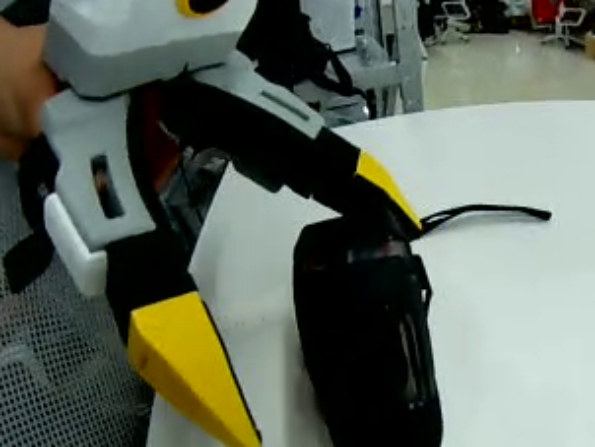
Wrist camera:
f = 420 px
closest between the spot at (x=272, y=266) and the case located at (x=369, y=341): The case located at (x=369, y=341)
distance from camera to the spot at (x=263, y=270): 0.29 m
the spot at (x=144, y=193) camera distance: 0.12 m
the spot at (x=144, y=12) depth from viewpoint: 0.12 m
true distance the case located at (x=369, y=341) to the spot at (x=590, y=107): 0.49 m
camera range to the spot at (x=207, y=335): 0.10 m
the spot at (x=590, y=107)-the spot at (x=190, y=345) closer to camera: The spot at (x=190, y=345)
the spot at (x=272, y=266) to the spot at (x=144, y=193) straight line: 0.18 m
